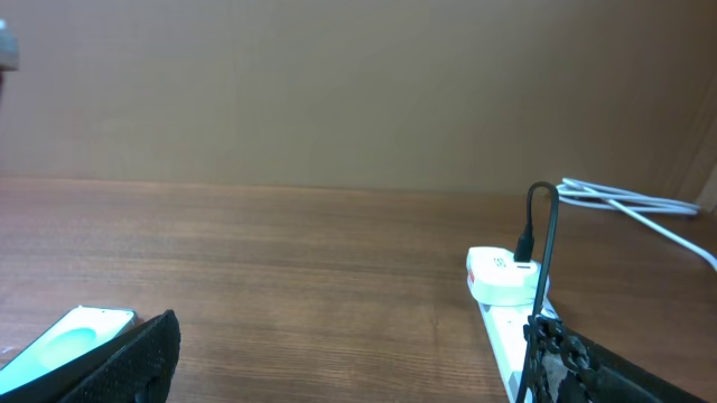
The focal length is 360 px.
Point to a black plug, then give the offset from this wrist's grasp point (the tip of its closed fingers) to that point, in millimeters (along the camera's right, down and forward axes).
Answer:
[524, 245], offset (162, 8, 251)

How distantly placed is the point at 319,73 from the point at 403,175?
0.221 m

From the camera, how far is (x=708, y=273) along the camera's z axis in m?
0.446

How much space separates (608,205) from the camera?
597mm

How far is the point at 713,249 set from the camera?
0.496 meters

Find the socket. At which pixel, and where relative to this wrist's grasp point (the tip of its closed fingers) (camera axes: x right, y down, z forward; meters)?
(502, 278), offset (0.138, 0.037, 0.242)

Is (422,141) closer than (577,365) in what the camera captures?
No

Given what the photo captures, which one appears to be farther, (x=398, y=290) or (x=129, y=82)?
(x=129, y=82)

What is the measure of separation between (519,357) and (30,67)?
80.7cm

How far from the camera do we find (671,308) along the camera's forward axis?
1.270 feet

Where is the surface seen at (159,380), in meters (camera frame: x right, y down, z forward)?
(-0.046, 0.043, 0.085)

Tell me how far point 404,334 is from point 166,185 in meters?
0.516

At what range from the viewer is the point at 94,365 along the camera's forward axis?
0.215 feet

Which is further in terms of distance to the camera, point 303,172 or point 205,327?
point 303,172

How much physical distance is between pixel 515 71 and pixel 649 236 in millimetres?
310

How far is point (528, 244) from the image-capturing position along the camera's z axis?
0.345 meters

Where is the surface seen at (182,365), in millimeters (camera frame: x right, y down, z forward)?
(-147, 140, 306)

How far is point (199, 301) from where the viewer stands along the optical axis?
377mm

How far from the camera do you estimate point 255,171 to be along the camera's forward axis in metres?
0.650
